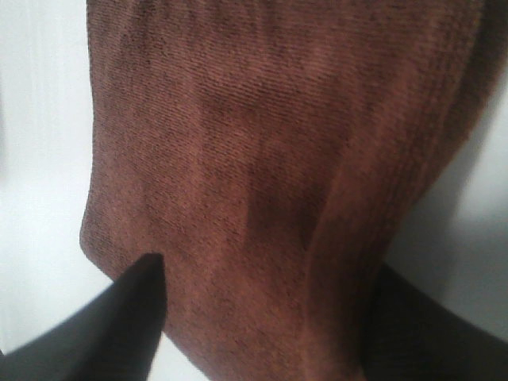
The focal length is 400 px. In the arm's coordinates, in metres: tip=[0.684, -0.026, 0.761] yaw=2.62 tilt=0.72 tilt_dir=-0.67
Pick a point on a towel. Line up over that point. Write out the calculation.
Towel: at (262, 144)
Going straight down, the gripper lands at: (272, 269)
Error right in the image: about -0.005 m
Error up in the image: about 0.040 m
Image right, in the arm's axes = (cos(yaw), sin(yaw)) = (cos(2.62), sin(2.62)) = (-0.867, 0.498)
Image up, in the arm's axes = (-sin(yaw), cos(yaw)) = (-0.498, -0.867)
Move = error right * image right + error up * image up = -0.005 * (-0.867, 0.498) + 0.040 * (-0.498, -0.867) = (-0.016, -0.037) m
Goal = tip + move = (0.684, -0.026) + (-0.016, -0.037) = (0.668, -0.063) m
Distance to move = sqrt((-0.016)^2 + (-0.037)^2) = 0.040 m
Lined up already (within 0.02 m)? 0.040 >= 0.02, so no
